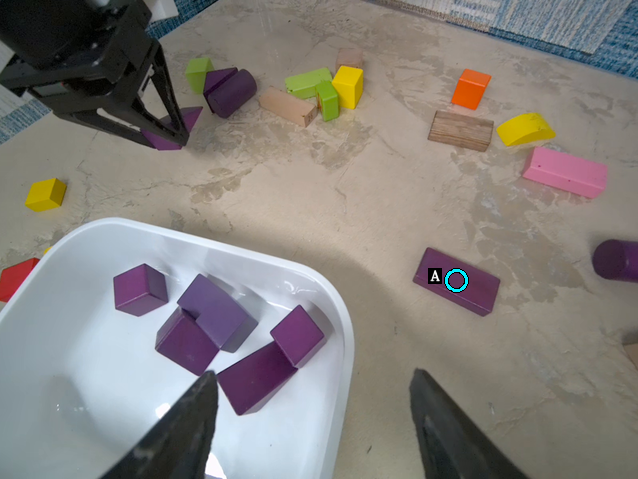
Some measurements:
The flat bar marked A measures 32 mm across.
